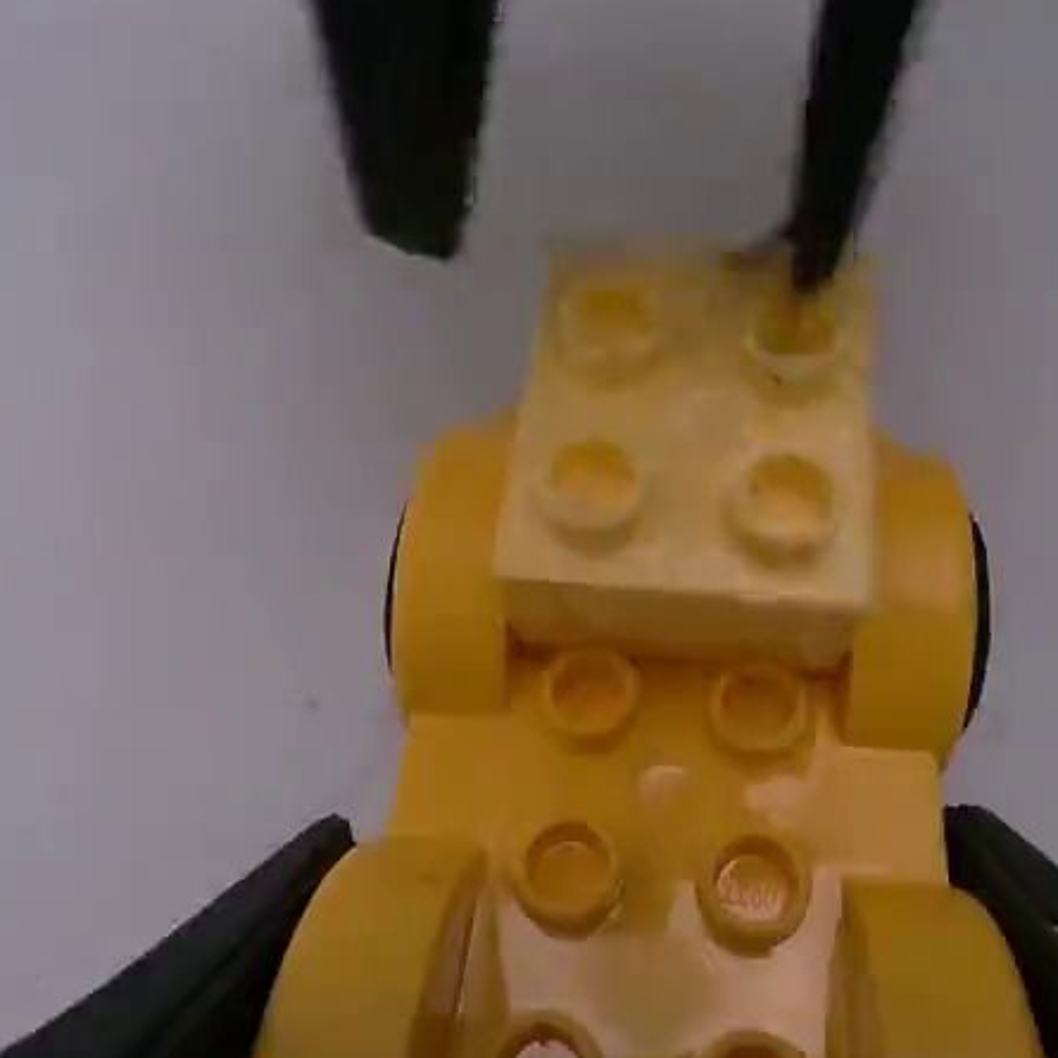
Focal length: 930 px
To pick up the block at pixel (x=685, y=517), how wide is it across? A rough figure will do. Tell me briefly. Measured across, the block at pixel (x=685, y=517) comes to 33 millimeters.
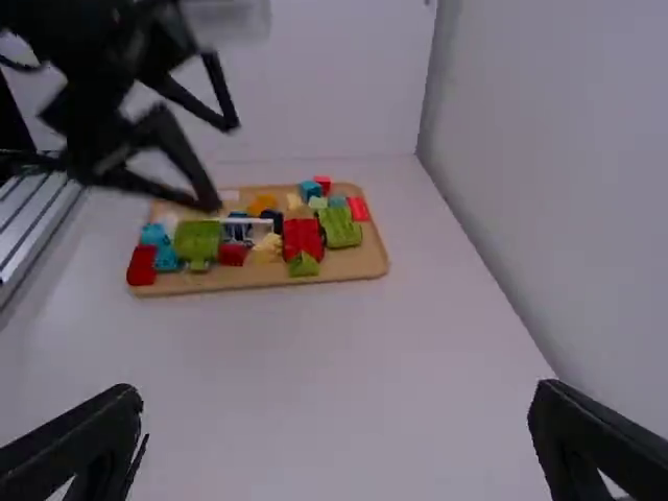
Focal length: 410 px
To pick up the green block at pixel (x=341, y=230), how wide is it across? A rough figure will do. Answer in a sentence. Measured across, the green block at pixel (x=341, y=230) comes to 55 millimeters.
